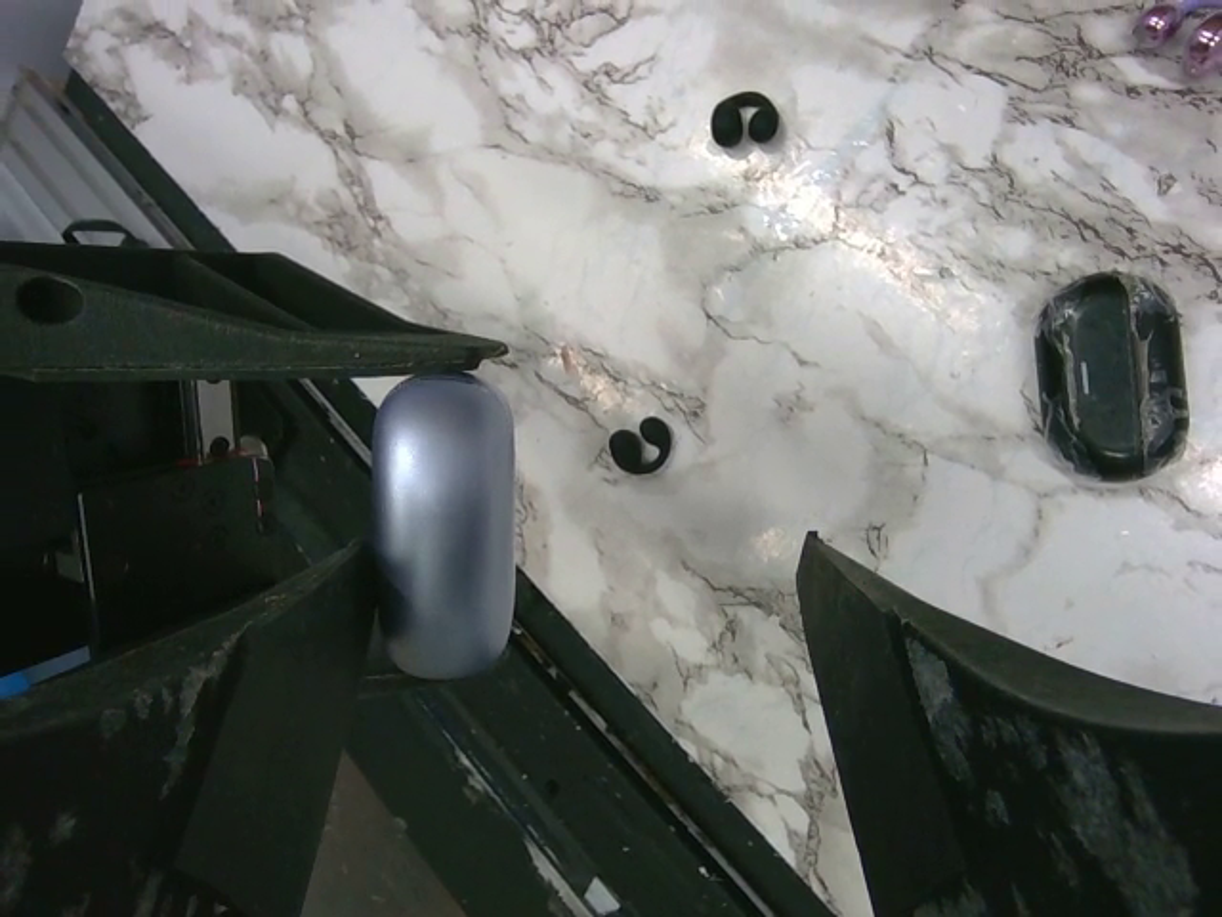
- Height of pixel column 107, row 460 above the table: 20 centimeters
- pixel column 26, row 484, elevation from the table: 22 centimeters
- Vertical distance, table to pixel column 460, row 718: 0 centimeters
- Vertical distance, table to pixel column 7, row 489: 22 centimeters
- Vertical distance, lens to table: 30 centimeters
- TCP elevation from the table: 17 centimeters
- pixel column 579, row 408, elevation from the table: 0 centimeters
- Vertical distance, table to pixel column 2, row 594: 22 centimeters
